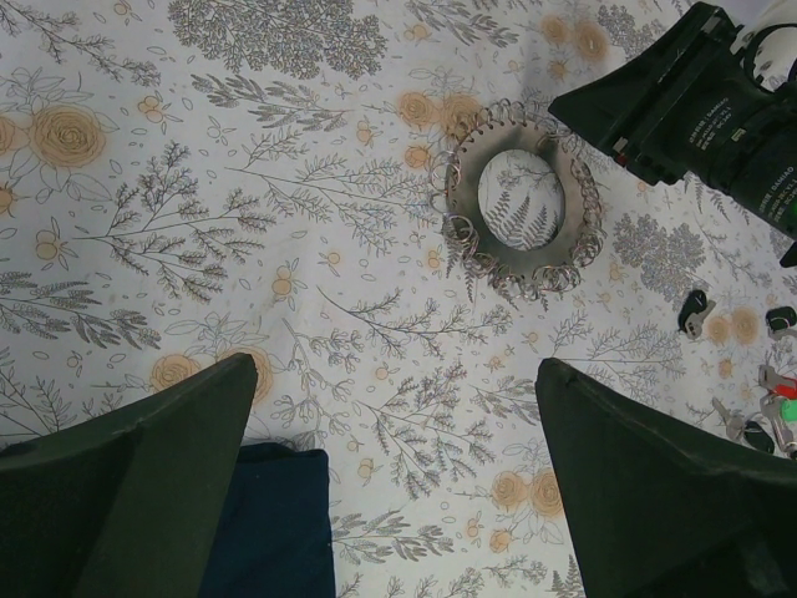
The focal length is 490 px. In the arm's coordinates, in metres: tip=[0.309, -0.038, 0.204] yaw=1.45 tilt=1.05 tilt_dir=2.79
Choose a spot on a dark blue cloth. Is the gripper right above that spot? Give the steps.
Dark blue cloth: at (272, 545)
Where the gripper would land: (286, 367)
Error right in the picture ≈ -0.009 m
Error up in the picture ≈ -0.105 m
Picture right, in the arm's axes = (cos(yaw), sin(yaw)) = (cos(1.45), sin(1.45)) = (0.121, 0.993)
Picture up, in the arm's axes = (-sin(yaw), cos(yaw)) = (-0.993, 0.121)
Move = error right × picture right + error up × picture up = -0.009 × (0.121, 0.993) + (-0.105) × (-0.993, 0.121) = (0.103, -0.022) m
Goal = tip + move = (0.309, -0.038) + (0.103, -0.022) = (0.412, -0.060) m
Length of the move = √(0.103² + (-0.022)²) = 0.105 m
Lined up (within 0.02 m)? 0.105 ≥ 0.02, so no
